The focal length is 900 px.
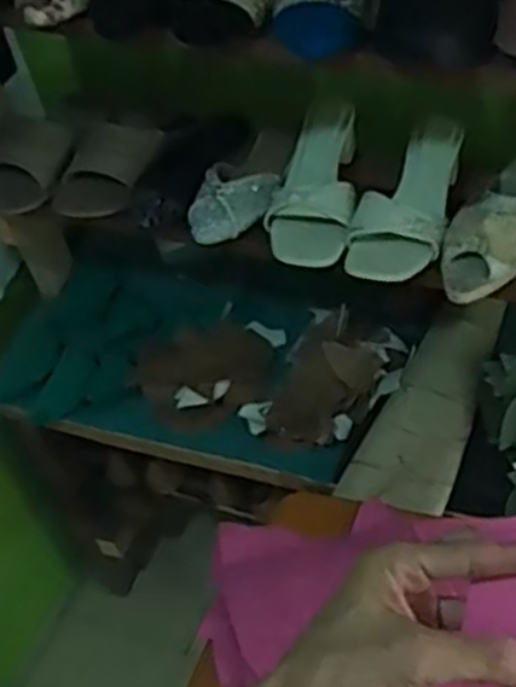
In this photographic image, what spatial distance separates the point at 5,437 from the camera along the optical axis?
1332 millimetres

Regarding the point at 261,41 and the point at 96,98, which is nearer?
the point at 261,41

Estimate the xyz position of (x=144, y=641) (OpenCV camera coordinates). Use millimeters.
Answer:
(-221, 578, 1704)

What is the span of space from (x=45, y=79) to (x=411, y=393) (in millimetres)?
726

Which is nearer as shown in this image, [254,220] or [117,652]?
[254,220]

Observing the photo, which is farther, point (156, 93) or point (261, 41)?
point (156, 93)

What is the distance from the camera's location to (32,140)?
1.18 meters

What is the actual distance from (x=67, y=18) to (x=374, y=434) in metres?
0.54

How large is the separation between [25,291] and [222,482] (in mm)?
402

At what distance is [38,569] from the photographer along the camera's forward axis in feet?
4.73

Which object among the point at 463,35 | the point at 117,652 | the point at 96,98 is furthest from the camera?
the point at 117,652

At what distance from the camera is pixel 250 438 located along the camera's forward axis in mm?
1160

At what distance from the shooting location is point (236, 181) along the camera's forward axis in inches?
39.95

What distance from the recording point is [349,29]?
77.7cm

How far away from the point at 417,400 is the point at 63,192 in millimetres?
485

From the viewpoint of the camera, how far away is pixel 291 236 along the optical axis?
98.2 centimetres

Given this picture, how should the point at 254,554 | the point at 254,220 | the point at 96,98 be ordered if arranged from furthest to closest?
the point at 96,98 → the point at 254,220 → the point at 254,554

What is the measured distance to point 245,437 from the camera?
1161 millimetres

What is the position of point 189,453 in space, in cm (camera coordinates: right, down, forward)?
(-9.0, 14.6, 118.0)

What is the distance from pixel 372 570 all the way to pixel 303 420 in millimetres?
725

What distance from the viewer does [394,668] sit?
0.37 m

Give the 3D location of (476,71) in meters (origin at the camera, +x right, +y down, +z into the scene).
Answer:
(0.184, -0.227, 0.771)

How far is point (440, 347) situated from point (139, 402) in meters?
0.40
